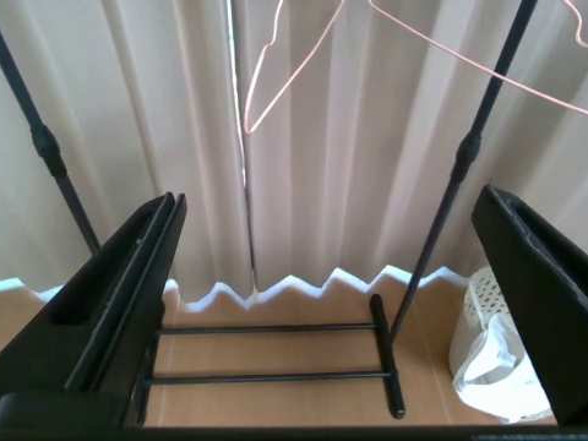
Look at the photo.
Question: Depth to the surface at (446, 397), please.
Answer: 122.1 cm.

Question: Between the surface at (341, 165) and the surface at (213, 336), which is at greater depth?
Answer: The surface at (213, 336).

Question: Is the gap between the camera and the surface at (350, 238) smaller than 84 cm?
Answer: No.

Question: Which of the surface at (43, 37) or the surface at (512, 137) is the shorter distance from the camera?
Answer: The surface at (43, 37).

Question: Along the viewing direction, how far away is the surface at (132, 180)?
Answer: 104.9 cm.

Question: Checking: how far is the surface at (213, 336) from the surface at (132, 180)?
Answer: 59.4 cm.

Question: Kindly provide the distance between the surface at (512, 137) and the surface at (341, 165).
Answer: 46.1 cm.

